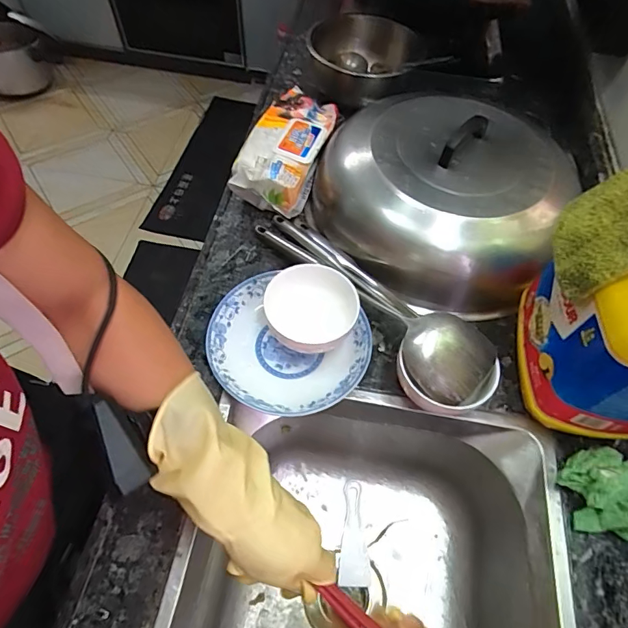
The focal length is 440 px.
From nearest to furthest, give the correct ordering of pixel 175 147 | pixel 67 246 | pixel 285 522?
pixel 67 246, pixel 285 522, pixel 175 147

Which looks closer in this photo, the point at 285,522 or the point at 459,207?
the point at 285,522

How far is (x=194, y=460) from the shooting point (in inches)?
13.15

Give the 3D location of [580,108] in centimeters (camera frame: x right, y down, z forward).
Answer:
(52.5, -40.3, 86.3)

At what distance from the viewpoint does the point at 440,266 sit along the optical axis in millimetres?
571

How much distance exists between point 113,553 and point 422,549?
0.421 m

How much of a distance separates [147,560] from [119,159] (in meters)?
1.844

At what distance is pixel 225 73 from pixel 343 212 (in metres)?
1.752

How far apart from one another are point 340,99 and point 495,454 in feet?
2.109

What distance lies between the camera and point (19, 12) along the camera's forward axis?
1.913 metres

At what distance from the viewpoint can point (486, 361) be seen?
49.4 centimetres

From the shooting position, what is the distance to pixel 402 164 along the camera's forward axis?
594 millimetres

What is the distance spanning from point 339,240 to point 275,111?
242 mm

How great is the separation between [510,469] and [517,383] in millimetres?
108

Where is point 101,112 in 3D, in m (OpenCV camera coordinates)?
(-1.000, -0.945, 2.062)

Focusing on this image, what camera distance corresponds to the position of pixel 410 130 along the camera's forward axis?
25.31 inches

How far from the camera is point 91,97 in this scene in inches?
81.99

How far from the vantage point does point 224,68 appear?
201.3 centimetres

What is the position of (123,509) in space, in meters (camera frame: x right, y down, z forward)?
(-0.195, 0.200, 0.449)

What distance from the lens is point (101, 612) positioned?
0.408 meters

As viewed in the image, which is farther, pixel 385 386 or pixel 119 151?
pixel 119 151

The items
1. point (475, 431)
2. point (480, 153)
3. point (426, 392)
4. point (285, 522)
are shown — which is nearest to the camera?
point (285, 522)

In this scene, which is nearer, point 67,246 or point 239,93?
point 67,246
